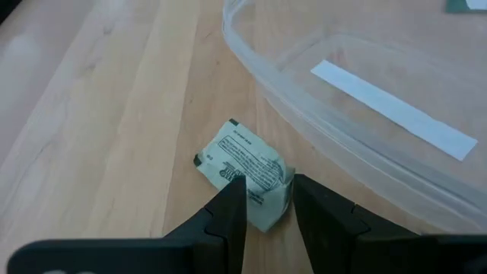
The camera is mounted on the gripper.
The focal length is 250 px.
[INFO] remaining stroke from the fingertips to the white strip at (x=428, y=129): 7 millimeters
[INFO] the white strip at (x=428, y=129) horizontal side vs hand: right
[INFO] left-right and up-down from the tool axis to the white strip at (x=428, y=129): right 71 millimeters / up 23 millimeters
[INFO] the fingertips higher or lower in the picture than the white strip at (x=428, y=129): lower
